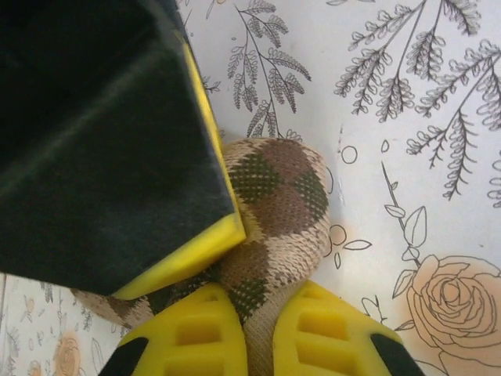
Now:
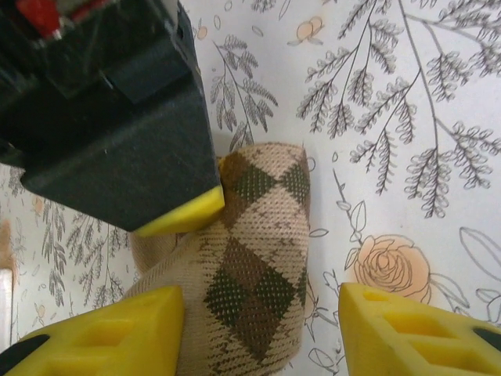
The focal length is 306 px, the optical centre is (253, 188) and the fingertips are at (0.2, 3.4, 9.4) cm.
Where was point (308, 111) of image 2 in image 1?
[351, 87]
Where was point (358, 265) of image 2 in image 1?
[413, 293]
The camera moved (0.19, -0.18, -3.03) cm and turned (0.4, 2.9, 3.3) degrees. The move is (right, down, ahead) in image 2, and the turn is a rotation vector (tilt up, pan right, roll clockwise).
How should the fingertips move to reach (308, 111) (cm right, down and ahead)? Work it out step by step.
Same point in image 1: (351, 87)
Lens distortion: small
Corrected for the turn = (351, 87) rotated by (-0.4, -2.9, -3.3) degrees = (328, 86)
Disparity in y = 86 − 111 = -25 px
Pixels from centre = 86 − 188 = -102 px
Depth = (focal length × move down − pixels from centre × move ahead) ÷ disparity = (306 × (-0.18) − (-102) × (-3.03)) ÷ (-25) = (-55.08 − 309.06) ÷ (-25) = -364.14 ÷ (-25) = 14.6 cm
Right of the camera = (x − centre x) × depth ÷ focal length = (308 − 253) × 14.6 ÷ 306 = 2.6 cm
Down from the camera = (y − centre y) × depth ÷ focal length = (111 − 188) × 14.6 ÷ 306 = -3.7 cm
From the fingertips = (right, down, depth) − fingertips = (2.6, -3.7, 14.6) − (0.2, 3.4, 9.4) = (2.4, -7.1, 5.2) cm
Is that point where the fingertips would close? no
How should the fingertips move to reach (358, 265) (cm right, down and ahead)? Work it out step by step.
Same point in image 1: (413, 293)
Lens distortion: small
Corrected for the turn = (413, 293) rotated by (-0.4, -2.9, -3.3) degrees = (400, 284)
Disparity in x = 400 − 358 = 42 px
Pixels from centre = 400 − 253 = 147 px
Depth = (focal length × move right − pixels from centre × move ahead) ÷ disparity = (306 × 0.19 − 147 × (-3.03)) ÷ 42 = (58.14 − (-445.41)) ÷ 42 = 503.55 ÷ 42 = 12.0 cm
Right of the camera = (x − centre x) × depth ÷ focal length = (358 − 253) × 12.0 ÷ 306 = 4.1 cm
Down from the camera = (y − centre y) × depth ÷ focal length = (265 − 188) × 12.0 ÷ 306 = 3.0 cm
From the fingertips = (right, down, depth) − fingertips = (4.1, 3.0, 12.0) − (0.2, 3.4, 9.4) = (3.9, -0.4, 2.6) cm
Is that point where the fingertips would close? no
